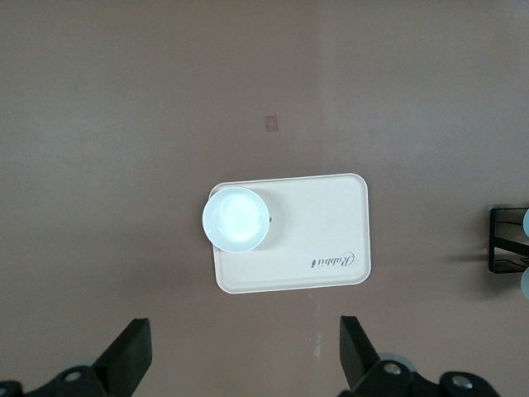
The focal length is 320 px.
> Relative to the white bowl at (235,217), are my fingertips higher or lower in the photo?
In the photo, the fingertips appear lower than the white bowl at (235,217).
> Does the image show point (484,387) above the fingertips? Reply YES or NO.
NO.
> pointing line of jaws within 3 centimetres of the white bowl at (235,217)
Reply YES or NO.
NO
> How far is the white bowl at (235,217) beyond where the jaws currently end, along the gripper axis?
Looks like 44 centimetres.
